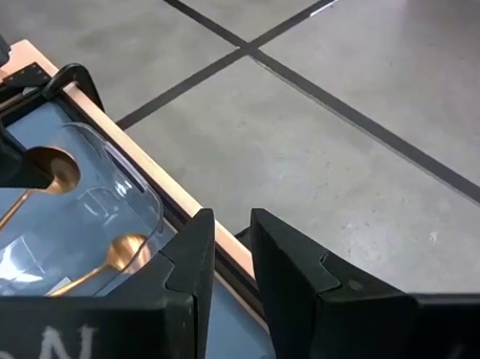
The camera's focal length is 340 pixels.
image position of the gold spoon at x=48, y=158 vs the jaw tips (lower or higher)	higher
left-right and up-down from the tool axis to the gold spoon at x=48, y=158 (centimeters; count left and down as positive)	(+14, +4)
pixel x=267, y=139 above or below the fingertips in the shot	above
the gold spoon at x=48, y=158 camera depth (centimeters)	28
